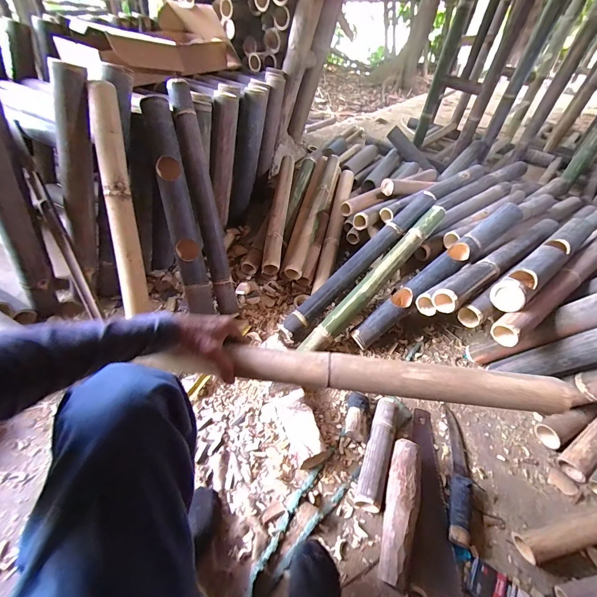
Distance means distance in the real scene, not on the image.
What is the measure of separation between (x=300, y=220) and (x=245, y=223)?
11.64 inches

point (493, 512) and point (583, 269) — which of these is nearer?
point (493, 512)

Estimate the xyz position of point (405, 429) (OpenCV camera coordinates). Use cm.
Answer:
(26.5, 32.4, 79.2)

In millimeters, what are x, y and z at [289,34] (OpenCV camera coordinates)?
(-34, -1024, 1190)

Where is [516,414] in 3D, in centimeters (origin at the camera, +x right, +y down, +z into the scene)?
(57.3, 30.6, 84.3)

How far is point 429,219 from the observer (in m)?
0.979

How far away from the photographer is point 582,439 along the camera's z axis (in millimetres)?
756

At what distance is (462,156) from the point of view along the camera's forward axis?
1568 mm

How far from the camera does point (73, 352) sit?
344mm

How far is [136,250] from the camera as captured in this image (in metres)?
0.782

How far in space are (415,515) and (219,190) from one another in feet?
3.499

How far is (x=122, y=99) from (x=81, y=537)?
834 millimetres

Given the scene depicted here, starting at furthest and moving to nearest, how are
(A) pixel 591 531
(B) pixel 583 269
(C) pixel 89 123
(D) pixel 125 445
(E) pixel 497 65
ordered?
(E) pixel 497 65 → (B) pixel 583 269 → (C) pixel 89 123 → (A) pixel 591 531 → (D) pixel 125 445

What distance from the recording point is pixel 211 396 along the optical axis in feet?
2.592

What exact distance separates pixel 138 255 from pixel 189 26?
1.040 meters

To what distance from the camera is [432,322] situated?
1021mm

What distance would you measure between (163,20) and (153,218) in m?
0.868

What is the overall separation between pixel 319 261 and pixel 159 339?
0.747 metres

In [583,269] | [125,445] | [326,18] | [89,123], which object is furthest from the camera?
[326,18]

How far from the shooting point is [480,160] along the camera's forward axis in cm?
160.1

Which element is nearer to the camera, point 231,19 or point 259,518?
point 259,518

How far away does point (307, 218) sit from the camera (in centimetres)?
111.5

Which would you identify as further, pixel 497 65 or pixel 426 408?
pixel 497 65
